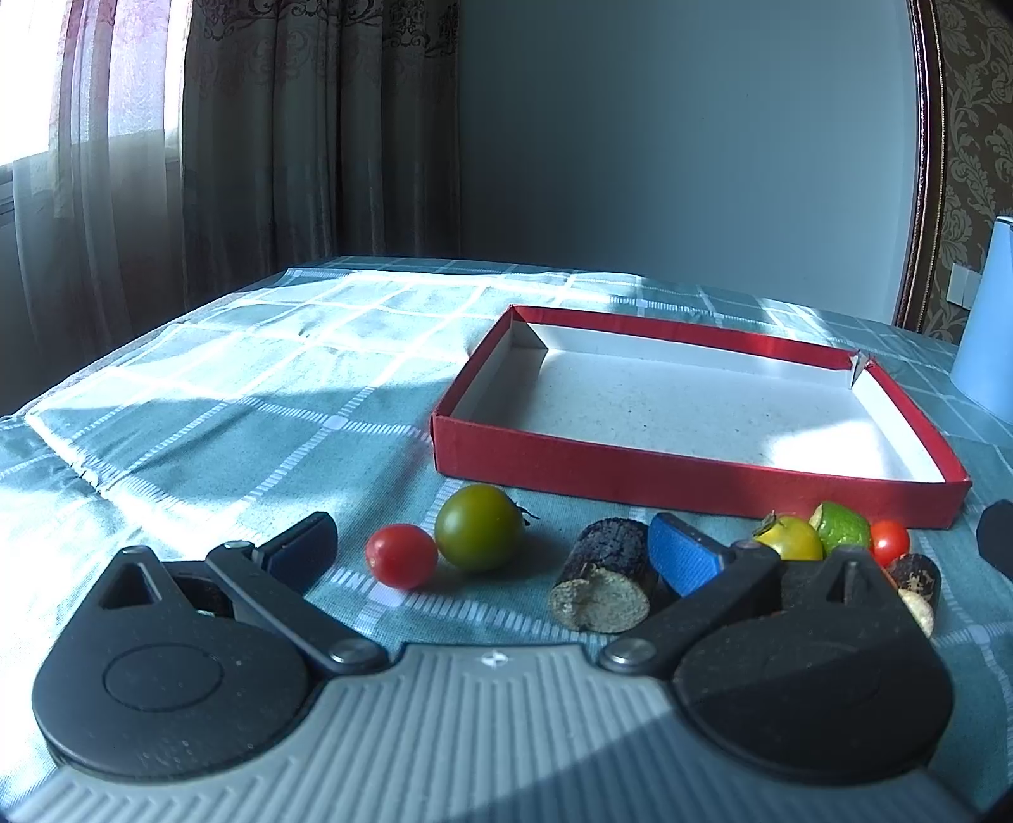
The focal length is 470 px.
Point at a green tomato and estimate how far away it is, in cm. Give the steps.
Pixel: (480, 527)
Edges: (447, 561), (510, 498)
Size in pixels = √((510 - 447)² + (561 - 498)²) = 89 px
Real size ≈ 3.4 cm
Depth = focal length × real size / size in pixels = 470 × 3.4 / 89 = 18.0 cm
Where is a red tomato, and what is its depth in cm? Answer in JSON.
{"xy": [402, 552], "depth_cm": 16.4}
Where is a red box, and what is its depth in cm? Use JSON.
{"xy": [578, 404], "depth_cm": 30.2}
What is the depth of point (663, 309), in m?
0.493
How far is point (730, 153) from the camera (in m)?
0.920
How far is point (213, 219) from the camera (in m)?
0.774
